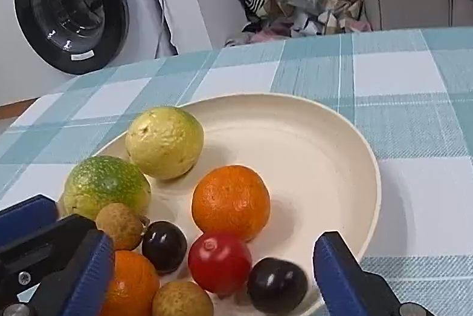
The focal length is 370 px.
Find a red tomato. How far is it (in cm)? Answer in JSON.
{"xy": [218, 262], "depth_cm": 15.3}
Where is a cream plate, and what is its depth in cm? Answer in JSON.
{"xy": [317, 141], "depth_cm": 22.6}
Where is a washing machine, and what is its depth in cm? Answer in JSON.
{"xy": [70, 13], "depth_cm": 133.2}
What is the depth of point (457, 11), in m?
0.677
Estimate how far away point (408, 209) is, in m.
0.177
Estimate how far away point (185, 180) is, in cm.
24.4
